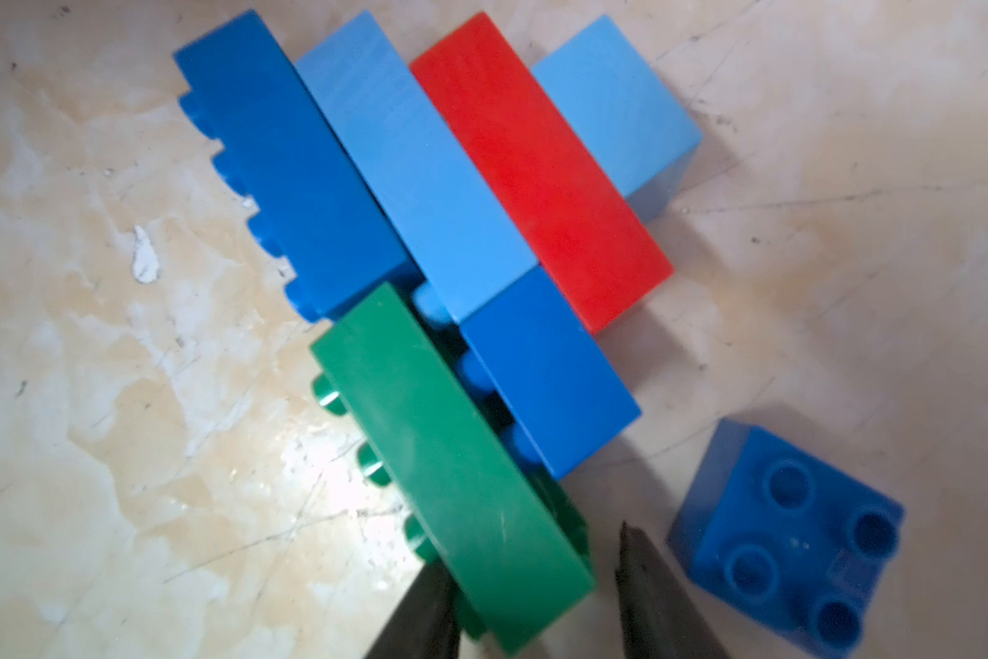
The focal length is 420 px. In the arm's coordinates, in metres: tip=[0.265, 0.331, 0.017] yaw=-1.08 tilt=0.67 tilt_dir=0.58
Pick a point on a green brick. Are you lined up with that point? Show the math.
Green brick: pixel (452, 478)
Where the gripper would land if it went straight down: (539, 566)
Offset right in the picture ≈ -0.015 m
Offset up in the picture ≈ 0.021 m
Picture right, in the arm's axes = (cos(yaw), sin(yaw)) = (cos(-1.08), sin(-1.08)) = (0.471, -0.882)
Picture up, in the arm's axes = (-sin(yaw), cos(yaw)) = (0.882, 0.471)
Move = offset right * picture right + offset up * picture up = -0.015 * (0.471, -0.882) + 0.021 * (0.882, 0.471) = (0.011, 0.023) m
Goal = tip + move = (0.265, 0.331) + (0.011, 0.023) = (0.276, 0.354) m
Distance to move = sqrt(0.011^2 + 0.023^2) = 0.025 m
Lined up (within 0.02 m)? 0.025 >= 0.02, so no
